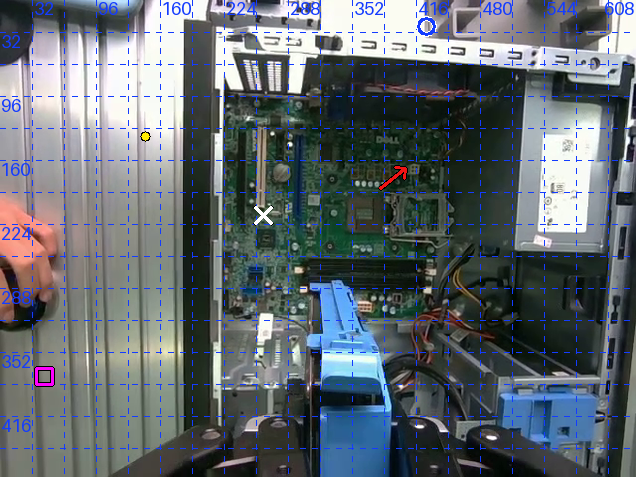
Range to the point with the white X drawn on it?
43.5 centimetres.

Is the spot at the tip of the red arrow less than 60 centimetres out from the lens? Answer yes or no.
Yes.

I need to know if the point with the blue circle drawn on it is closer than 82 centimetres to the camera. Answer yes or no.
Yes.

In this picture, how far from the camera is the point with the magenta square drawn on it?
44.7 centimetres.

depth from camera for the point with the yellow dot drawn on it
43.5 centimetres.

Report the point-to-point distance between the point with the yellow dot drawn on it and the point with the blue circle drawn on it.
34.5 centimetres.

